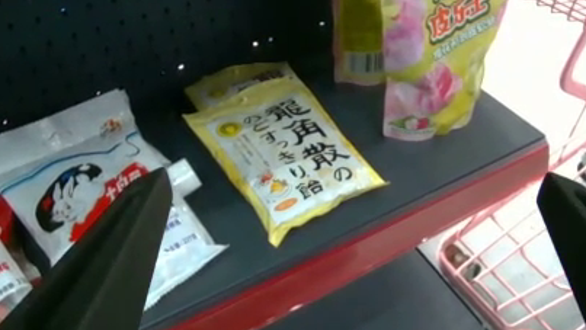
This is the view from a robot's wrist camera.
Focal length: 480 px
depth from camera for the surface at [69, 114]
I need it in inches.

Approximately 18.4 in

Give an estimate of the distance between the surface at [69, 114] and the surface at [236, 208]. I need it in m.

Approximately 0.181 m

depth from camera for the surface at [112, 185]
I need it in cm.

Approximately 42.6 cm

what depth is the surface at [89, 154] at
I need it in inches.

Approximately 17.8 in

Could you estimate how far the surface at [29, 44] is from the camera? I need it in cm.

Approximately 48.7 cm

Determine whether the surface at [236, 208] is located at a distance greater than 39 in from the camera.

No

